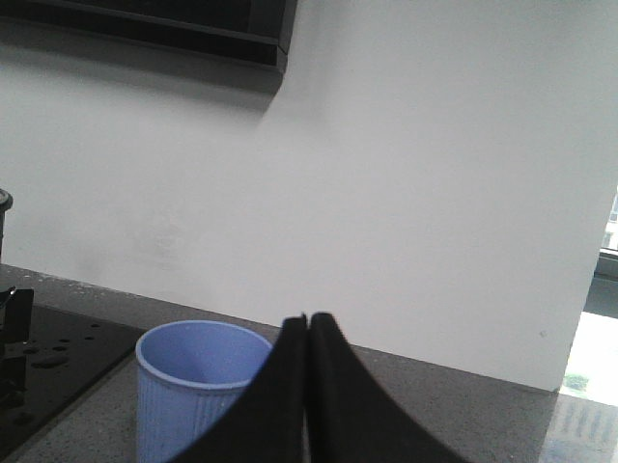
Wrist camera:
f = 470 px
Would you say the surface at (571, 325) sits under 0.8 metres away from the camera? (yes/no)
Yes.
Check whether the distance from the camera to the surface at (341, 17) is below 0.3 metres. (yes/no)
No.
At what distance from the camera does the surface at (361, 60) appear? Answer in m. Leave out the unit.
0.555
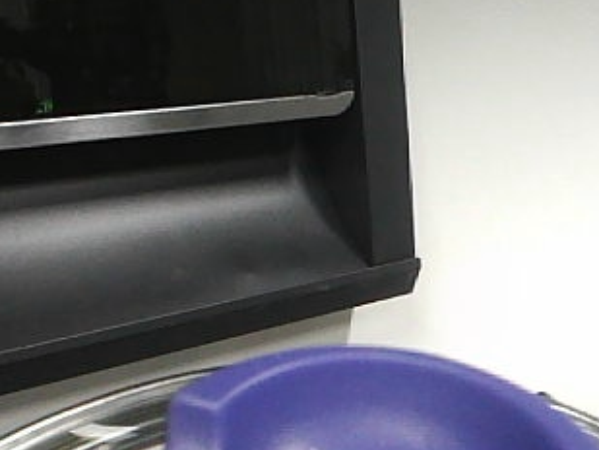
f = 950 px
Would you say the surface at (448, 224) sits under 1 metre away from the camera? (yes/no)
Yes.
Check whether the distance from the camera to the surface at (264, 390) is below 0.06 metres. (yes/no)
No.
At what distance from the camera does the surface at (297, 429) appear? Answer in m. Leave out the unit.
0.119
